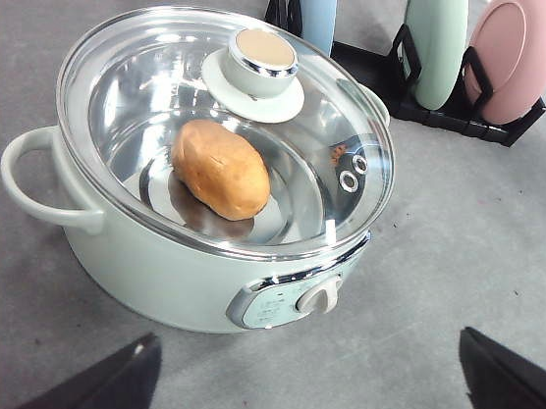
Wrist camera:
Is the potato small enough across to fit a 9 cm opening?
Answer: Yes.
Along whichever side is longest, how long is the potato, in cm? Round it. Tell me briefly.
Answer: At its longest, the potato measures roughly 9 cm.
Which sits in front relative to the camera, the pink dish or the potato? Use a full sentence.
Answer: Between the pink dish and the potato, the one more in the foreground is the potato.
